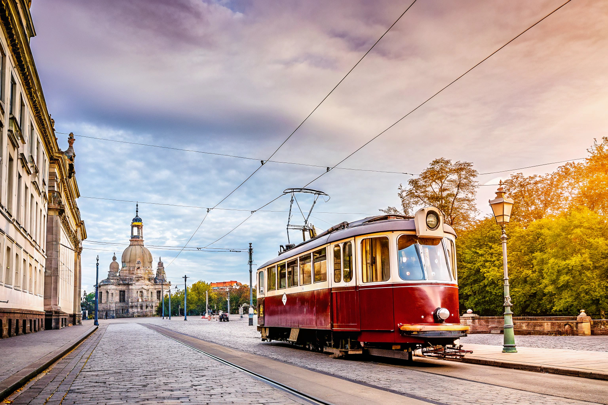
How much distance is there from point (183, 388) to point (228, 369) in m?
2.96

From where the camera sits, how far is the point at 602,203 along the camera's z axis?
33750mm

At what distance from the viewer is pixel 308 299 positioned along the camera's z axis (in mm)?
16547

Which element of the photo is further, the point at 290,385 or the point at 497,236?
the point at 497,236

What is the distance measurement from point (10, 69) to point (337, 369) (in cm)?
1878

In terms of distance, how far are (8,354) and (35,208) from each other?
20149mm

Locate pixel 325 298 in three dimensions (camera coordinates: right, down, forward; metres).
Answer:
(0.58, 2.55, 15.23)

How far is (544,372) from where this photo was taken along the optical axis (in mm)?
11398

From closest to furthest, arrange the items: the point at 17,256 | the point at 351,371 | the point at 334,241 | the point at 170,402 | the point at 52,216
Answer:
1. the point at 170,402
2. the point at 351,371
3. the point at 334,241
4. the point at 17,256
5. the point at 52,216

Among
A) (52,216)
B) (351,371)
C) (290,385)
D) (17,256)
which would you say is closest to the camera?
(290,385)

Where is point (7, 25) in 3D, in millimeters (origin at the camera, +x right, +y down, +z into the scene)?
(-11065, -6592, 21375)

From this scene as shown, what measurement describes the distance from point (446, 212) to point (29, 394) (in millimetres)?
37264

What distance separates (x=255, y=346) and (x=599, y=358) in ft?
38.1

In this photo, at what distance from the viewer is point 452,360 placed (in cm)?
1366

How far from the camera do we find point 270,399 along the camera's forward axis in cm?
779

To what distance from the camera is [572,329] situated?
81.1 feet

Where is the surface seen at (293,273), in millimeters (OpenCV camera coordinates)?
(-349, 2265, 18375)

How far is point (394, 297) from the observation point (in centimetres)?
1292

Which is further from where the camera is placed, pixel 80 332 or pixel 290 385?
pixel 80 332

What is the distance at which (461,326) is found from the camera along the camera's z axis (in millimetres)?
13016

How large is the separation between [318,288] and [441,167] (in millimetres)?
29662

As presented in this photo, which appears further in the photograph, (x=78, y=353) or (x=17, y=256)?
(x=17, y=256)

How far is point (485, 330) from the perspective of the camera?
94.9 ft
